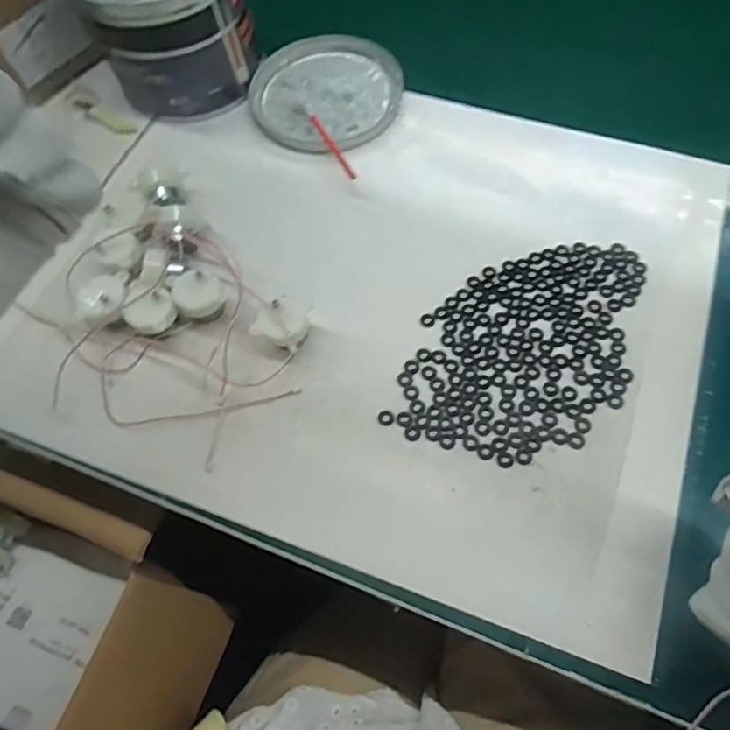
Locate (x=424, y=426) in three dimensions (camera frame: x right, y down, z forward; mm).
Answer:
(39, 39, 353)

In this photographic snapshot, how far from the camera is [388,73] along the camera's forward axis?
19.44 inches

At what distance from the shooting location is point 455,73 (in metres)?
1.247

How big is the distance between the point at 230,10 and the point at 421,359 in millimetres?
312

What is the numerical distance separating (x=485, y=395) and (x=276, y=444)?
137mm

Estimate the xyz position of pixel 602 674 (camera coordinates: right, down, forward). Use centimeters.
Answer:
(12.5, 16.2, 28.5)

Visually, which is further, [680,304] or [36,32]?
[36,32]

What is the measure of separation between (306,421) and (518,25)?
105.6 cm

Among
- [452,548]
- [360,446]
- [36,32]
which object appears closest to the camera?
[452,548]

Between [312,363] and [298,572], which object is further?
[298,572]

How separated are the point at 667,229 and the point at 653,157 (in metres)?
0.081

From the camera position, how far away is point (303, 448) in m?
0.354

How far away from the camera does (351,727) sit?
0.403 m

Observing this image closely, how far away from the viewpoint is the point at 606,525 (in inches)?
12.38

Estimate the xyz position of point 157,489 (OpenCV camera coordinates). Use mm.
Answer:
(-125, 76, 354)

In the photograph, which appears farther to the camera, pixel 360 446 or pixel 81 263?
pixel 81 263

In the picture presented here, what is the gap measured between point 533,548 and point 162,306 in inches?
10.98

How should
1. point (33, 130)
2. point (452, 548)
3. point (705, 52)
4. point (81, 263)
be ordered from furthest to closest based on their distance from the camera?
point (705, 52) → point (81, 263) → point (452, 548) → point (33, 130)

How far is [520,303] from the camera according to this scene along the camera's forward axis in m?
0.386

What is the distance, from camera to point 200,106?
1.593 feet

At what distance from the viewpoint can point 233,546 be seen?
0.476m

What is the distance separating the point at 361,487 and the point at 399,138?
290 millimetres

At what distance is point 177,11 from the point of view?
16.96 inches
